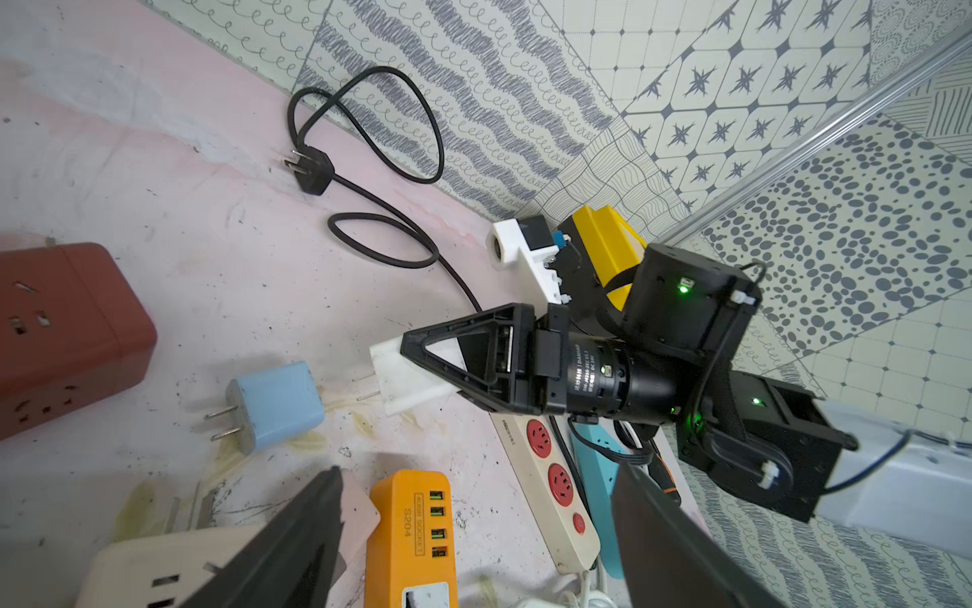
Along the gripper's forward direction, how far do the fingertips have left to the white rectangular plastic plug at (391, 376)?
11.4 centimetres.
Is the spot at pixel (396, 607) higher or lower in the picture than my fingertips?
Lower.
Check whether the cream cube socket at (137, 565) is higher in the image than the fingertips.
No.
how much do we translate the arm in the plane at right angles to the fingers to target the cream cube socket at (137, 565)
Left: 12.1 centimetres; down: 4.6 centimetres.
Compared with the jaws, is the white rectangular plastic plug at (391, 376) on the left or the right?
Left.
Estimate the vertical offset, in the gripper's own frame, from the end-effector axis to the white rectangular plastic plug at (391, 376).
Down: 5.6 centimetres.
